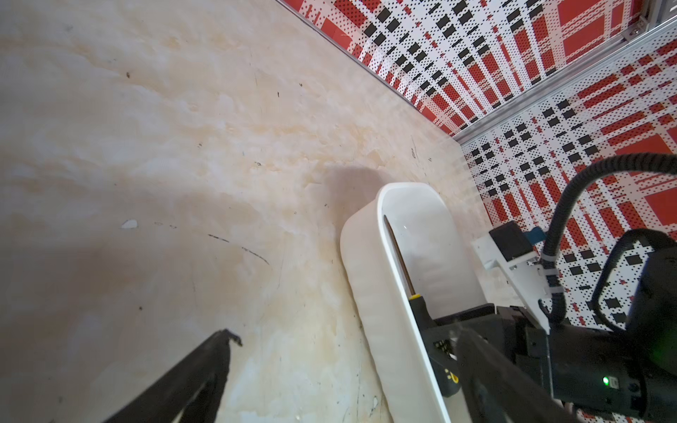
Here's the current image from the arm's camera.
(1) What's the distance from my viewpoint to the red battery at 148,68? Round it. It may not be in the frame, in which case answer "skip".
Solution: skip
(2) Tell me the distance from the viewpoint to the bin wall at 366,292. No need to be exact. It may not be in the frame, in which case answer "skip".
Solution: 207 millimeters
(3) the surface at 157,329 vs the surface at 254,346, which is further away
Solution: the surface at 254,346
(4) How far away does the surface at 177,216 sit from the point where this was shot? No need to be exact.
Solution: 157 millimeters
